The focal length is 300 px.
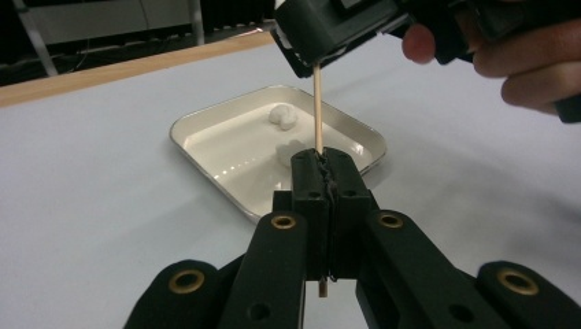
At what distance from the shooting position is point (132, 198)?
8.69 inches

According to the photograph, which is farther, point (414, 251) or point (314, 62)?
point (314, 62)

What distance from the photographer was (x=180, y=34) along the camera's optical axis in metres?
2.015

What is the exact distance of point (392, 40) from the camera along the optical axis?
1.752 feet

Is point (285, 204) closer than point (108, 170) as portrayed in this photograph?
Yes

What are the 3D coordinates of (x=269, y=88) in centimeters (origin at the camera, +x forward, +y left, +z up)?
(32.6, 2.3, 8.4)

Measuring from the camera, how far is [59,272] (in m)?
0.175

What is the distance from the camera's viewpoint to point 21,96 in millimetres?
346

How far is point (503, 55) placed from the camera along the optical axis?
0.138 m

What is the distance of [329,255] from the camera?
82mm

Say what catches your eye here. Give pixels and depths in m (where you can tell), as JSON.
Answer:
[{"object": "skewer", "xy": [317, 108]}, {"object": "tray", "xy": [206, 129], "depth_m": 0.287}]

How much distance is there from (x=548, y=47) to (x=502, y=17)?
0.078 feet

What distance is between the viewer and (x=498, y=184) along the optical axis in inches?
10.38

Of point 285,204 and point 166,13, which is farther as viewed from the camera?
point 166,13

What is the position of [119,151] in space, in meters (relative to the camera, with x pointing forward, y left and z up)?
(0.258, 0.149, 0.012)

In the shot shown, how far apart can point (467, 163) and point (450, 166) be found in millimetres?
21

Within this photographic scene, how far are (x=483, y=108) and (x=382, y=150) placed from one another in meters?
0.197

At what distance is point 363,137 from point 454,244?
11.9 cm
